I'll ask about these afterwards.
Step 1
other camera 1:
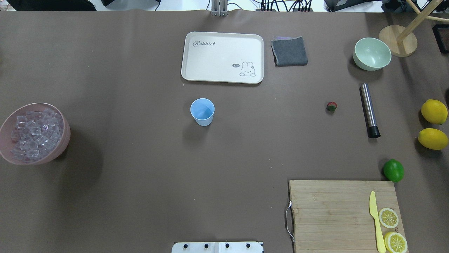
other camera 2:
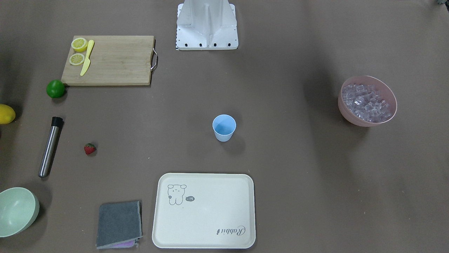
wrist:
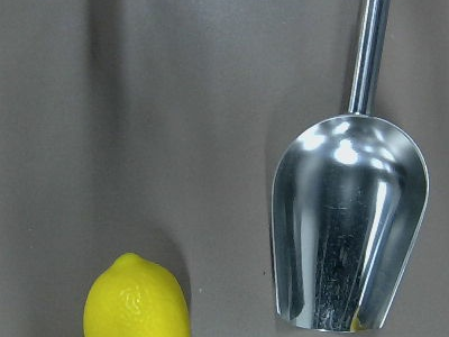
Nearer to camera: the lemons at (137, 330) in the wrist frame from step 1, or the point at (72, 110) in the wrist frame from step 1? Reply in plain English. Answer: Out of the lemons at (137, 330) in the wrist frame from step 1 and the point at (72, 110) in the wrist frame from step 1, closest to the camera is the lemons at (137, 330) in the wrist frame from step 1.
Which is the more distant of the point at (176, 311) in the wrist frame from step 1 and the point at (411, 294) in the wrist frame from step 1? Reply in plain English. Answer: Depth comparison of the point at (176, 311) in the wrist frame from step 1 and the point at (411, 294) in the wrist frame from step 1: the farther is the point at (411, 294) in the wrist frame from step 1.
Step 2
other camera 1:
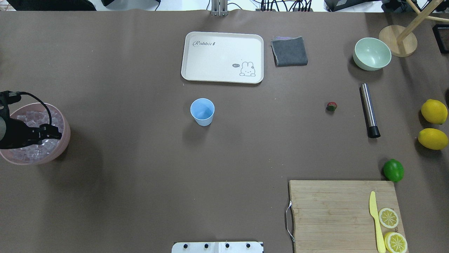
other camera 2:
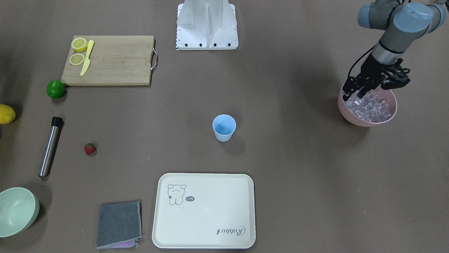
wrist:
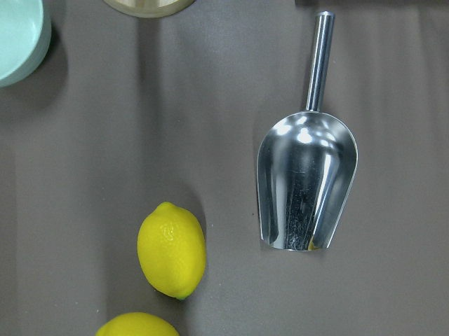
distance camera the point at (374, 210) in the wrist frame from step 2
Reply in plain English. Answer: Along the camera's viewing axis, the point at (374, 210) in the wrist frame from step 2 is 351 millimeters out.
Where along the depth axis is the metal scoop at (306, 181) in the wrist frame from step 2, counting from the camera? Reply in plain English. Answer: The metal scoop at (306, 181) in the wrist frame from step 2 sits 324 millimeters from the camera.
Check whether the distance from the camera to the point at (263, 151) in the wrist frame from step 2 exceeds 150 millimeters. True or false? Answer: True.
